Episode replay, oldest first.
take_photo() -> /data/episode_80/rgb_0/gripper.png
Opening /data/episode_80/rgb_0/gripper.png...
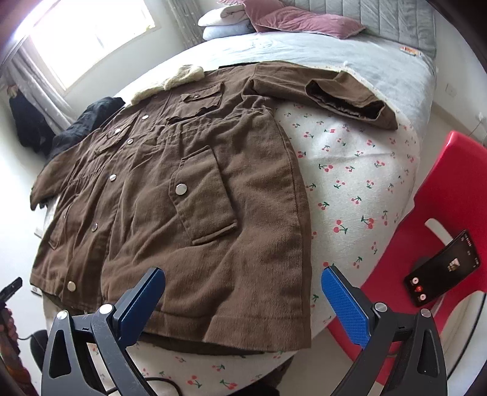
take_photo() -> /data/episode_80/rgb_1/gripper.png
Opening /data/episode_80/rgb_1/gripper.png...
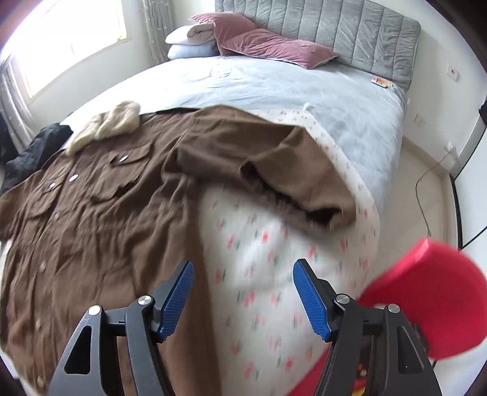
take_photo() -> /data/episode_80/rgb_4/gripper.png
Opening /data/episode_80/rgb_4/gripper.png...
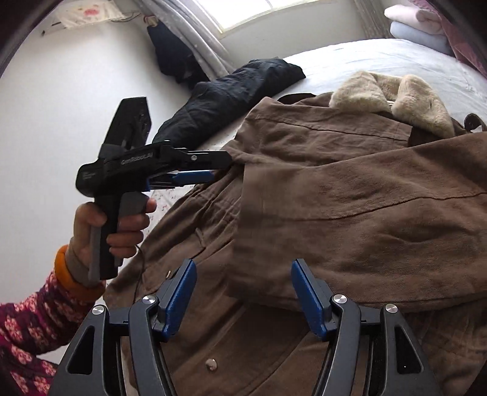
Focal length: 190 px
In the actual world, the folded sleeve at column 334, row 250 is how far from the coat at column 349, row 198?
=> 0.062 m
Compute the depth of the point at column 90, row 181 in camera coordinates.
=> 0.128 m
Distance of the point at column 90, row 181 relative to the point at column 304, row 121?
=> 0.329 m
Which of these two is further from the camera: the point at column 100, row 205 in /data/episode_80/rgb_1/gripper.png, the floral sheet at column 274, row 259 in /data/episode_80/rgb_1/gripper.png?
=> the point at column 100, row 205 in /data/episode_80/rgb_1/gripper.png
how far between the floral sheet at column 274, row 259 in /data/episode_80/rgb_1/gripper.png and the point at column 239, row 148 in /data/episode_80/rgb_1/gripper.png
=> 0.193 m
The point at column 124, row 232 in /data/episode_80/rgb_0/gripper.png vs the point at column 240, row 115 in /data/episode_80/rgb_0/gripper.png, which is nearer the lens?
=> the point at column 124, row 232 in /data/episode_80/rgb_0/gripper.png
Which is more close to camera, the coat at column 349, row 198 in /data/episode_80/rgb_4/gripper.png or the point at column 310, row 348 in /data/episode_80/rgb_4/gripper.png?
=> the point at column 310, row 348 in /data/episode_80/rgb_4/gripper.png
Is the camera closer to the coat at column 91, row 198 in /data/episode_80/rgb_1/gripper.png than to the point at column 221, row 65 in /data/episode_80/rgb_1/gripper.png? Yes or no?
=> yes
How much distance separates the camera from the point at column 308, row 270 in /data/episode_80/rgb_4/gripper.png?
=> 0.099 m
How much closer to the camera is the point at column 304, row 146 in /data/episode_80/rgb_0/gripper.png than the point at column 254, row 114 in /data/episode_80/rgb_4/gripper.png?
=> 0.119 m
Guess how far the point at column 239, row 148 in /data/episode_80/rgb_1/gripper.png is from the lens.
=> 0.306 m
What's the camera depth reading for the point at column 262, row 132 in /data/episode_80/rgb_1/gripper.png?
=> 0.327 m
